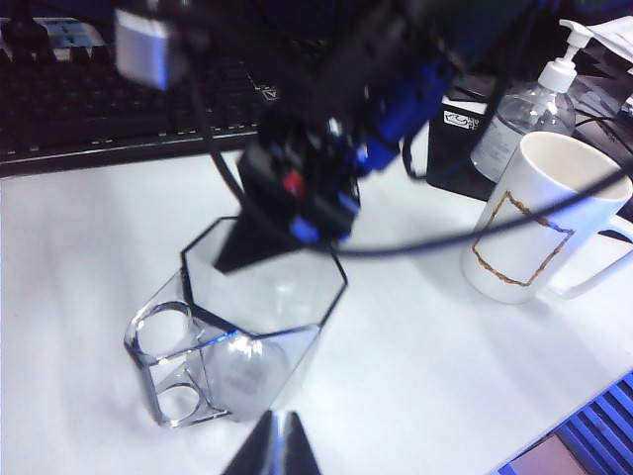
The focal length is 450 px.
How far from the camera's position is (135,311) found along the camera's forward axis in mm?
305

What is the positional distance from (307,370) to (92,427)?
12.8cm

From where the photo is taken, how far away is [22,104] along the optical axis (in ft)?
1.235

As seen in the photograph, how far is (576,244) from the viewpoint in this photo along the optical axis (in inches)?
12.97

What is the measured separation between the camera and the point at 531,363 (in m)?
0.343

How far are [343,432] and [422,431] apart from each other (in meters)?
0.052

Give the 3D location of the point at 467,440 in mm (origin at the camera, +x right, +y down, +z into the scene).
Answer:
(91, 129, 289)

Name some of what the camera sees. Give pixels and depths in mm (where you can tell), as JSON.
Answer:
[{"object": "clear cup", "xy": [246, 336]}, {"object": "white cup", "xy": [528, 232], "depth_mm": 330}]

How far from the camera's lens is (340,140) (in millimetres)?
192

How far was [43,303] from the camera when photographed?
0.967 feet

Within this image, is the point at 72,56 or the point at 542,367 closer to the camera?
the point at 542,367

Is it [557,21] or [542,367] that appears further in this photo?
[557,21]

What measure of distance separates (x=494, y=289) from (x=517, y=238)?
57 mm

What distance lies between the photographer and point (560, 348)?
35.9cm

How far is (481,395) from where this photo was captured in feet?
1.032

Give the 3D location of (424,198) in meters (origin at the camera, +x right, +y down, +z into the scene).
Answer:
(0.103, -0.042, 0.464)

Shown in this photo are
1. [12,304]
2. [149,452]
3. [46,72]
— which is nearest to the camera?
[149,452]

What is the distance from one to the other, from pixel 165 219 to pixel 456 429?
0.269m
